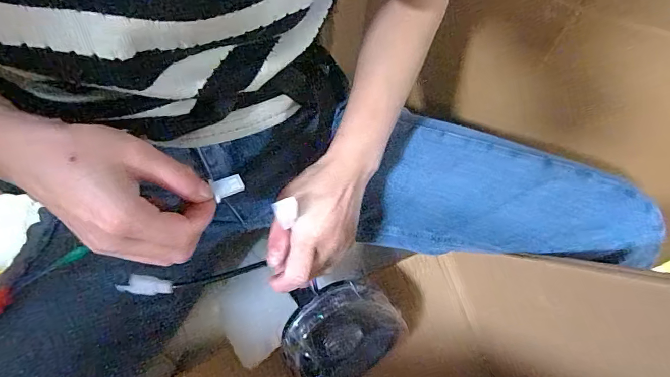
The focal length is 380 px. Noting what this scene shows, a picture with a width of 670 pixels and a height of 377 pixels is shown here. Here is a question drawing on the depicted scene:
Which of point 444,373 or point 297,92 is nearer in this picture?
point 297,92

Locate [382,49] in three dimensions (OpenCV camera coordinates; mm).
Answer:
(39, -114, 311)

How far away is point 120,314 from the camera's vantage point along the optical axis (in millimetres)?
347

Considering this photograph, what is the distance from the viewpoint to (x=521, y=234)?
347mm

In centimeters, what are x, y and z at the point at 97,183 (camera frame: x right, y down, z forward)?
(-12.1, -0.2, 19.4)

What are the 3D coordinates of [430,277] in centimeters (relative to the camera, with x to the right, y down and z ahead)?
(11.9, 11.1, 47.4)

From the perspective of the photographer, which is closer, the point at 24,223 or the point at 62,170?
the point at 62,170

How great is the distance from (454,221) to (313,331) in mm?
173

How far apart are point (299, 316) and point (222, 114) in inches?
8.02

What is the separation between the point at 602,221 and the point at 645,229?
3.0cm

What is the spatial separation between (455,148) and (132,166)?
28.0 centimetres

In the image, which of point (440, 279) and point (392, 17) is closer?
point (392, 17)

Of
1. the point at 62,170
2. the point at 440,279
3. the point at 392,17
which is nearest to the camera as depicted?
the point at 62,170

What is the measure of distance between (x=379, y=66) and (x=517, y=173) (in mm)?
162

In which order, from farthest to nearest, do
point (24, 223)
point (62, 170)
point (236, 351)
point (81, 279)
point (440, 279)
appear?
1. point (24, 223)
2. point (440, 279)
3. point (236, 351)
4. point (81, 279)
5. point (62, 170)

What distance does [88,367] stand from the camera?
12.50 inches

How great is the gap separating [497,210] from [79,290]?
1.249 feet

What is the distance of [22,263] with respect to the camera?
0.317 m

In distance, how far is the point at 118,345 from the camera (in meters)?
0.338

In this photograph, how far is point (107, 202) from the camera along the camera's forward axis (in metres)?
0.194

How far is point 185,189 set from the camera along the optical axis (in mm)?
225

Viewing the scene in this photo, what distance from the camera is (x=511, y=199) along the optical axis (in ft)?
1.137

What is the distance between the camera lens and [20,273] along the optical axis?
1.020 ft
